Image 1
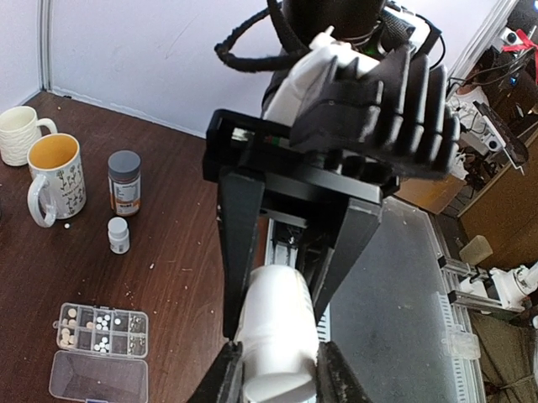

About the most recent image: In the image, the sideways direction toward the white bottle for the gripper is left.
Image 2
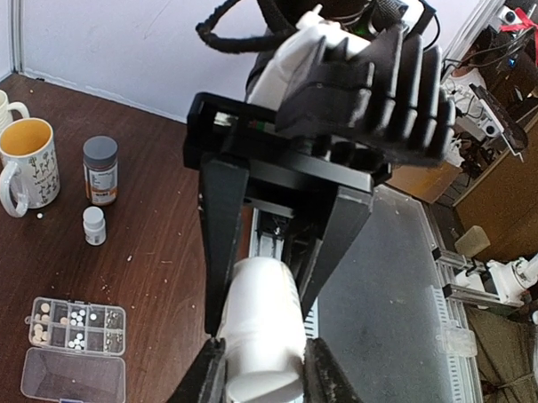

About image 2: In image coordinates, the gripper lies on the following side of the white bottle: right.
